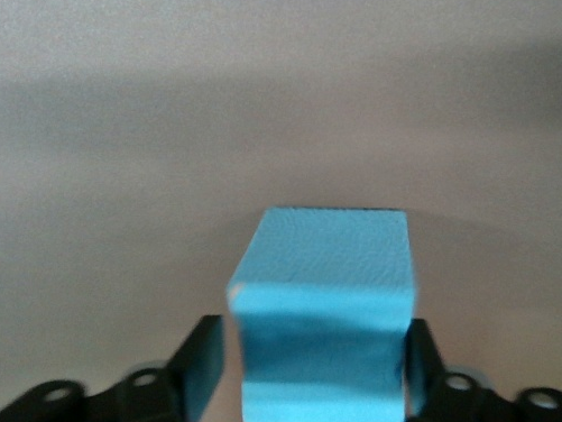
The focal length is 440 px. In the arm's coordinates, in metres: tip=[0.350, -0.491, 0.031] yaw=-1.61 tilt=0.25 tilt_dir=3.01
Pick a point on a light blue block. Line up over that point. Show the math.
Light blue block: pixel (321, 321)
Where the gripper would land: (313, 350)
Offset right in the picture: about 0.005 m
Offset up in the picture: about 0.027 m
Picture right, in the arm's axes = (cos(yaw), sin(yaw)) = (cos(-1.61), sin(-1.61)) = (-0.039, -0.999)
Picture up, in the arm's axes = (-sin(yaw), cos(yaw)) = (0.999, -0.039)
Move = offset right * picture right + offset up * picture up = 0.005 * (-0.039, -0.999) + 0.027 * (0.999, -0.039) = (0.027, -0.006) m
New position = tip + move = (0.350, -0.491) + (0.027, -0.006) = (0.377, -0.497) m
Distance to move = sqrt(0.027^2 + (-0.006)^2) = 0.028 m
Lined up to begin with (within 0.02 m)? 0.028 >= 0.02, so no
